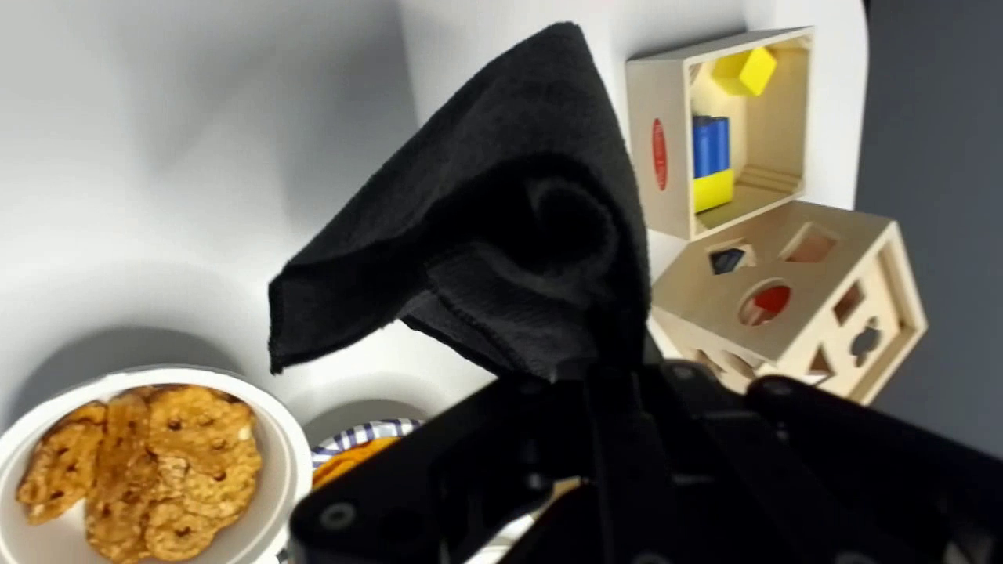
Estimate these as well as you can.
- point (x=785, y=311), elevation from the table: 11.5 cm
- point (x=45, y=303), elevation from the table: 0.0 cm
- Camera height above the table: 36.0 cm
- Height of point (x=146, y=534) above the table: 3.5 cm
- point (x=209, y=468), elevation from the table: 3.8 cm
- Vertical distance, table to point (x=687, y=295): 3.6 cm
